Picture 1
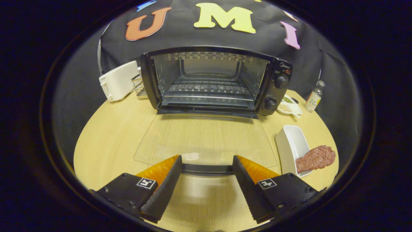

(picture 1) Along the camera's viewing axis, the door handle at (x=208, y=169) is 6.1 inches out.
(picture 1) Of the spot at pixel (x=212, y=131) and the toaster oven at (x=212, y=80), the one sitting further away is the toaster oven at (x=212, y=80).
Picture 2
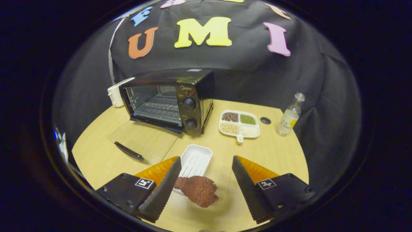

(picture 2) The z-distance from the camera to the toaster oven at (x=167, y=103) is 17.5 inches.
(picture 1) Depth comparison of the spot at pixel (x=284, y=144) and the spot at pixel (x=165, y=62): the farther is the spot at pixel (x=165, y=62).
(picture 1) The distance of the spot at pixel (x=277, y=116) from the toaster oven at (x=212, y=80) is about 11.0 inches.
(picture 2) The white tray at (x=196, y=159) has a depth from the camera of 10.1 inches.
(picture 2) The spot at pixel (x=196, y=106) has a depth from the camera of 10.4 inches.
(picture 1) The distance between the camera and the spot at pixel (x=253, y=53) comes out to 5.9 inches.
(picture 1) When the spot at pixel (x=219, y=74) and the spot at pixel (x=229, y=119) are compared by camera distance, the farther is the spot at pixel (x=219, y=74).
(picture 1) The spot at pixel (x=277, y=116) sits 11.7 inches from the camera.
